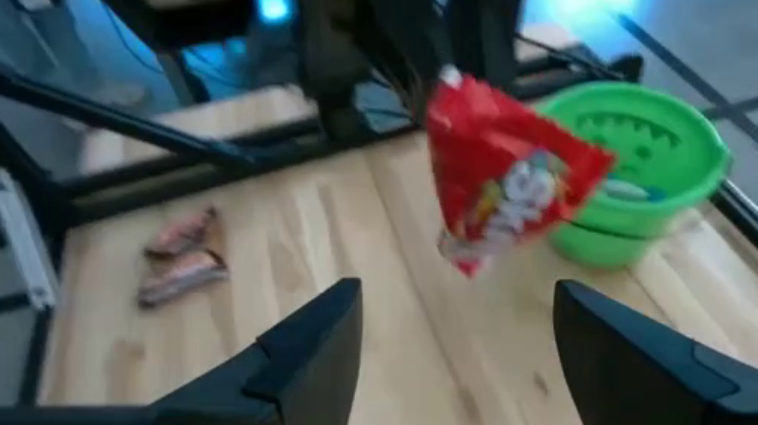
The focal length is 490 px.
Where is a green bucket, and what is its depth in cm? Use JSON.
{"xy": [629, 119], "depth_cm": 49.8}
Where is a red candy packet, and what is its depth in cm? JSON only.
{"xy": [519, 173], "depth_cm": 12.1}
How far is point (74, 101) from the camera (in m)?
0.495
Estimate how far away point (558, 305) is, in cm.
10.6
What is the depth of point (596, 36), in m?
2.299
